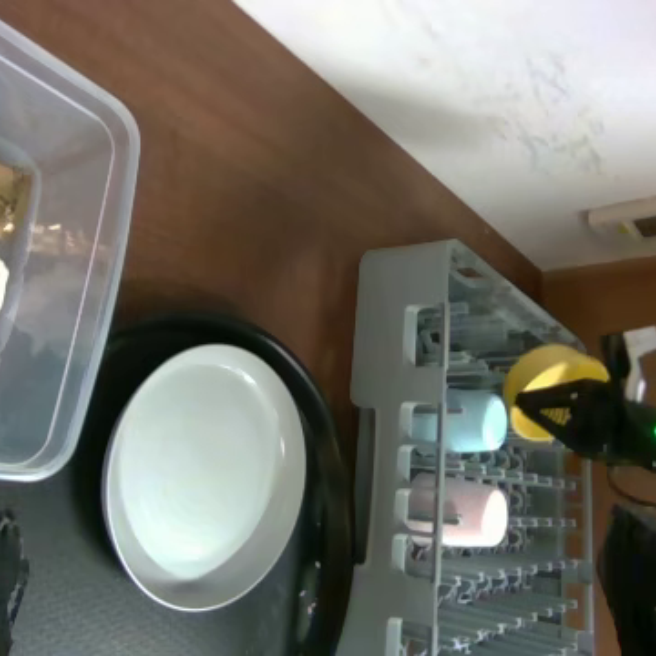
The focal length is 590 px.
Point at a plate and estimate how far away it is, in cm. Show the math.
Position in the image: (203, 458)
Endpoints: (204, 347), (204, 609)
Span in pixels = 609 − 347 = 262 px
Real span ≈ 18.6 cm
Distance = focal length × real span / span in pixels = 590 × 18.6 / 262 = 41.9 cm
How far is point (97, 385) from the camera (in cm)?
38.4
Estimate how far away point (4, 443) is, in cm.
28.4
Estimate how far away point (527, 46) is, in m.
0.556
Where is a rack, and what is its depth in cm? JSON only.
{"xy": [434, 336], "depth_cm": 58.2}
